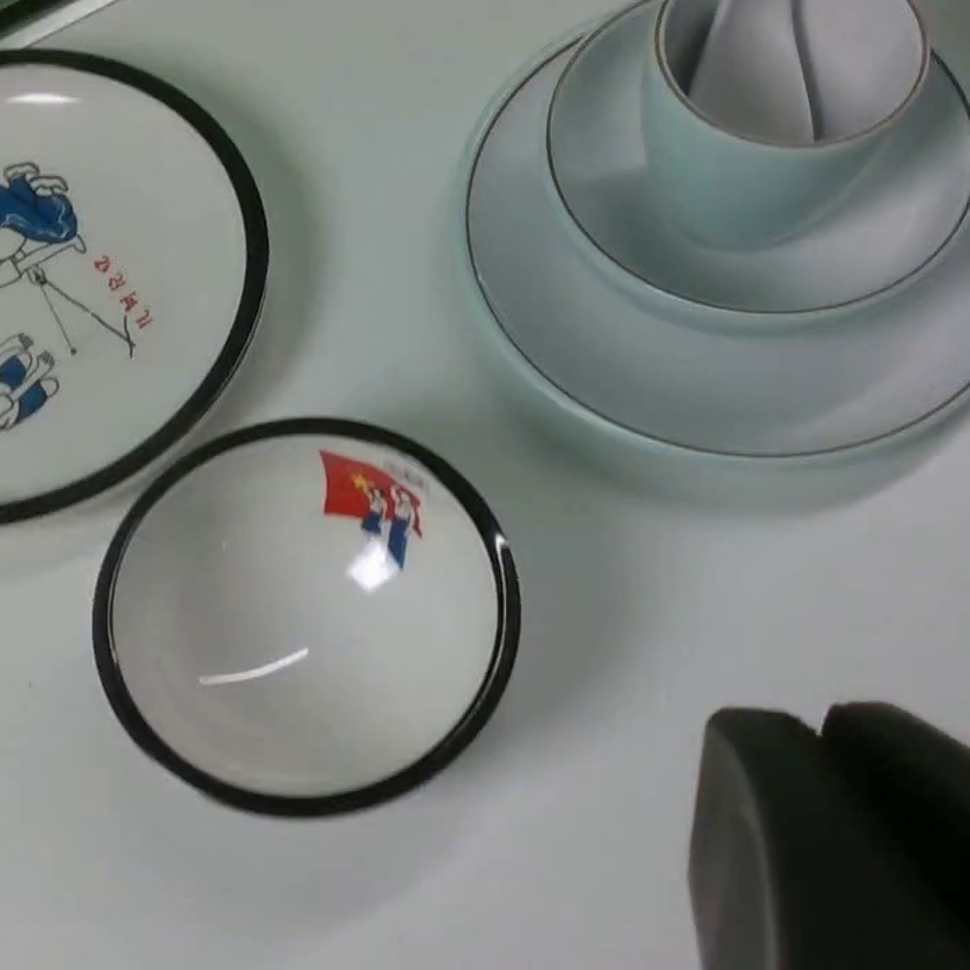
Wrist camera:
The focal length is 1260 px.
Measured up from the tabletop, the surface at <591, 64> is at 4.8 cm.
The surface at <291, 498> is 2.7 cm above the tabletop.
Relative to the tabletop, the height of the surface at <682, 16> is 8.5 cm.
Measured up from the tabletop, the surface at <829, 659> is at 0.0 cm.
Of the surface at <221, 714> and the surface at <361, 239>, the surface at <221, 714> is higher.
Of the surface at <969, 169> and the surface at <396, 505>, the surface at <396, 505> is lower.
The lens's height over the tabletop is 37.0 cm.
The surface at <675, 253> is 1.7 cm above the tabletop.
